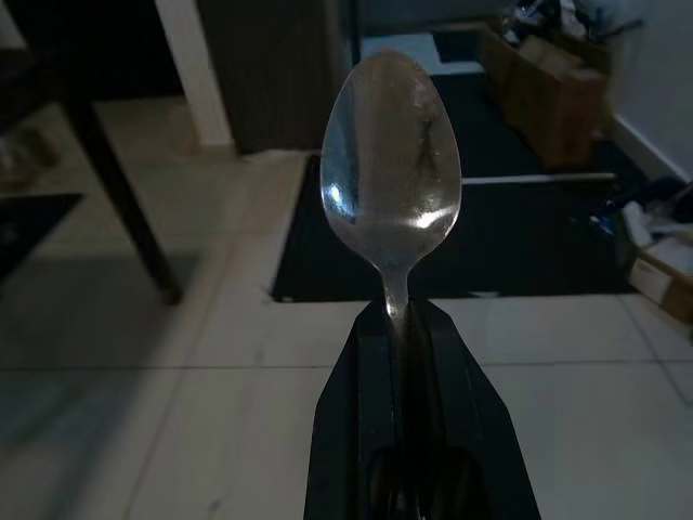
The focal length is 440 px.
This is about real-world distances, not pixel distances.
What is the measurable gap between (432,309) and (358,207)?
1.53 inches

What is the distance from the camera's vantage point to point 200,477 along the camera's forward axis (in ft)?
2.86

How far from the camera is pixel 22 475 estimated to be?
35.88 inches

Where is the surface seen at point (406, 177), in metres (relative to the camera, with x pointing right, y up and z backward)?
(0.016, 0.020, -0.116)

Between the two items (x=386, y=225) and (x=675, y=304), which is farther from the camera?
(x=675, y=304)

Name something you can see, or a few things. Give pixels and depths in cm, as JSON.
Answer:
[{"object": "silver metal spoon", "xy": [390, 179], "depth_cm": 11.7}]

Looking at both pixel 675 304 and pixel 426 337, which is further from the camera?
pixel 675 304

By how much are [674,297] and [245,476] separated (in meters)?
1.05

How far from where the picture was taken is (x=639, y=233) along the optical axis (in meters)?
1.19

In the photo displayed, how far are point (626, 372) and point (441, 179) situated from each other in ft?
3.48

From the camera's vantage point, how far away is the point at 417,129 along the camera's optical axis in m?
0.12

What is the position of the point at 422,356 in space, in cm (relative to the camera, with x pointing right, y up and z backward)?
(1.3, -1.8, -7.7)

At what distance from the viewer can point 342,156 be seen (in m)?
0.12

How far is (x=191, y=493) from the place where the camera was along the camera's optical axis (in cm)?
85.2

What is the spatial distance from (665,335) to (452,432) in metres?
1.21

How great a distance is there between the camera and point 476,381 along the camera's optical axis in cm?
7.8

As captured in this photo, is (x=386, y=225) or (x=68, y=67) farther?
(x=68, y=67)

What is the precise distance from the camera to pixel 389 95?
4.78 inches
